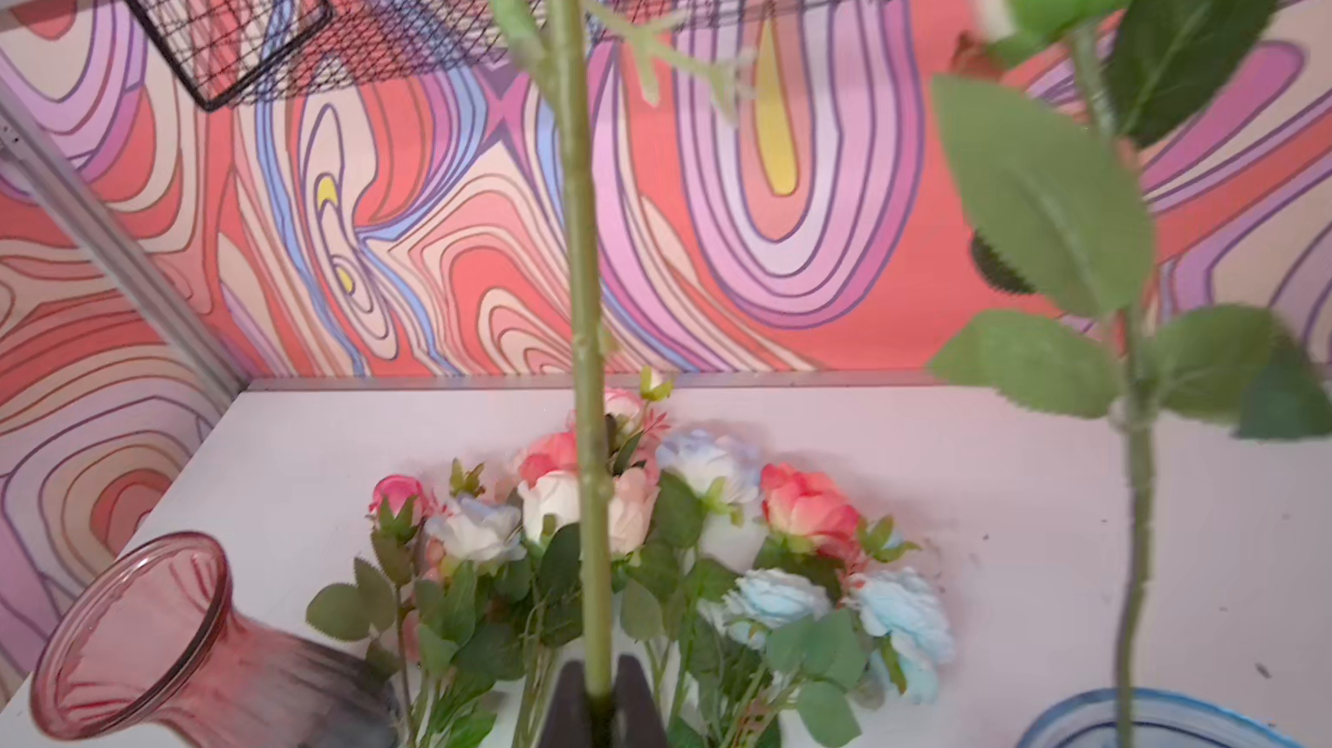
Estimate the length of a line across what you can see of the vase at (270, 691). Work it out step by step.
Actual size ≈ 21.6 cm
Edges: (68, 612), (397, 741)
Apparent size = sqrt((397 - 68)^2 + (741 - 612)^2) = 353 px
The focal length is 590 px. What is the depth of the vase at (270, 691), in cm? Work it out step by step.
Depth = focal length * actual size / apparent size = 590 * 21.6 / 353 = 36.1 cm
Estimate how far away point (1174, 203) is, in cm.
43.0
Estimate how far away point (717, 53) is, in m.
0.439
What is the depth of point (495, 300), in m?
0.648
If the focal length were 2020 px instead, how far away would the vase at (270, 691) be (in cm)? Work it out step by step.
Depth = focal length * actual size / apparent size = 2020 * 21.6 / 353 = 123.6 cm
